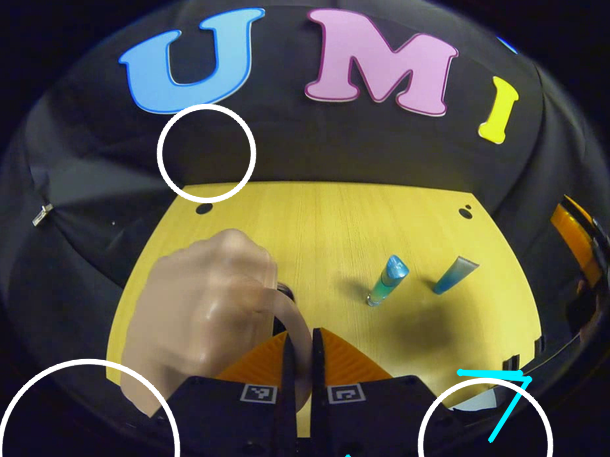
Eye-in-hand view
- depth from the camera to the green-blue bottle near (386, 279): 29.8 cm.
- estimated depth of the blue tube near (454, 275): 32.8 cm.
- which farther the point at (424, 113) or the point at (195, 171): The point at (195, 171).
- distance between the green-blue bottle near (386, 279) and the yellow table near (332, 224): 28.4 cm.
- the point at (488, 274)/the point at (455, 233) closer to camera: The point at (488, 274).
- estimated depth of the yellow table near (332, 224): 55.9 cm.
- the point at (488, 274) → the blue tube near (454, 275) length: 23.3 cm.
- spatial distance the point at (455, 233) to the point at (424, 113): 40.1 cm.
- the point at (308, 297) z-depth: 41.6 cm.
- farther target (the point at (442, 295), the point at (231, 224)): The point at (231, 224).
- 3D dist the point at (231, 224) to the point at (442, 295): 57.5 cm.
